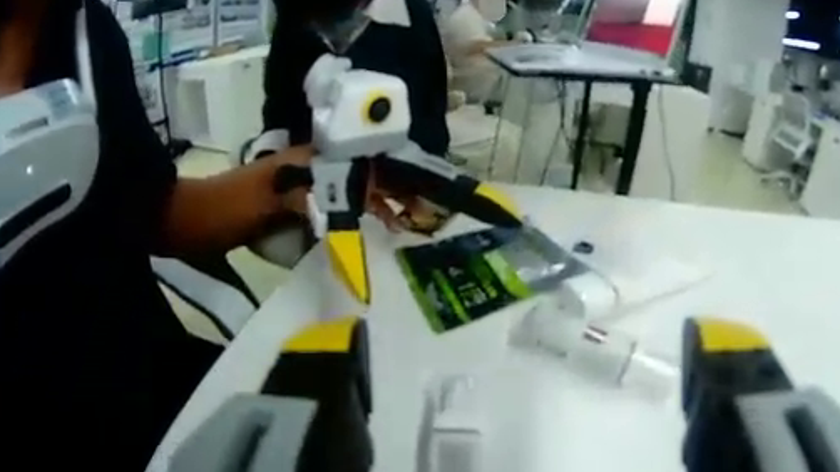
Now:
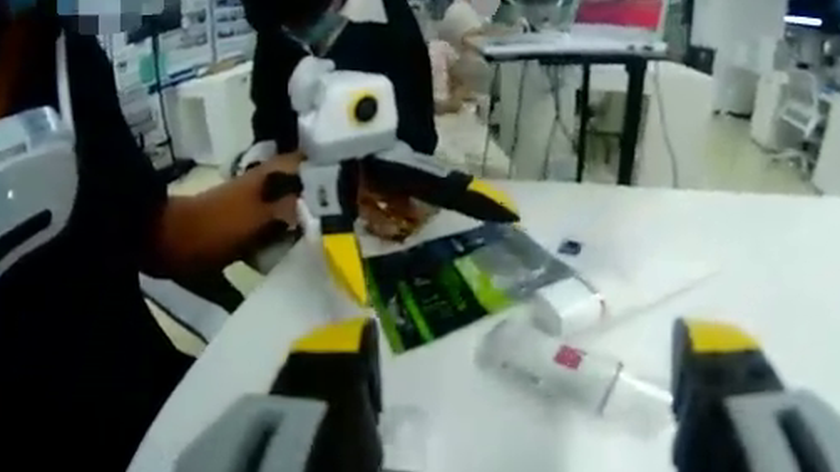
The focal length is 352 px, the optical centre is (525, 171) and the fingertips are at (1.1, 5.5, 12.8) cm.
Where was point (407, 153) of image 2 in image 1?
[417, 153]
